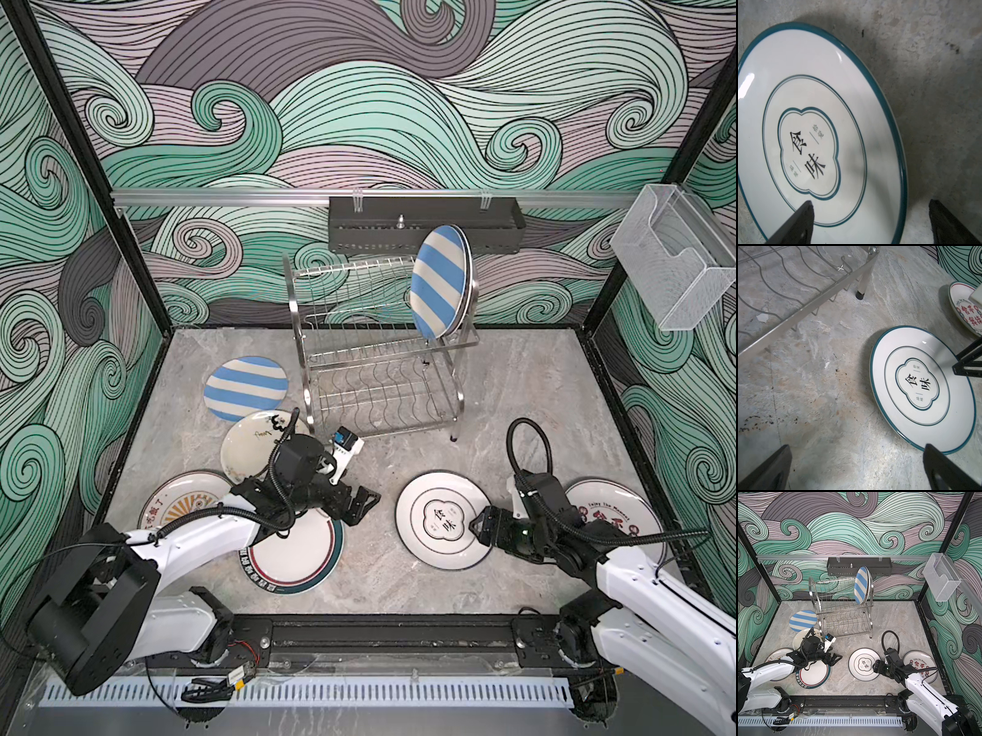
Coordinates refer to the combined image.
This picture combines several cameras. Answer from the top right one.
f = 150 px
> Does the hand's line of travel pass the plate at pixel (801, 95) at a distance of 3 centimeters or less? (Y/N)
N
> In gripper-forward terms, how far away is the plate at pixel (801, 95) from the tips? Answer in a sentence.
Measured along the approach axis, the fingertips are short of the plate at pixel (801, 95) by 7 centimeters.
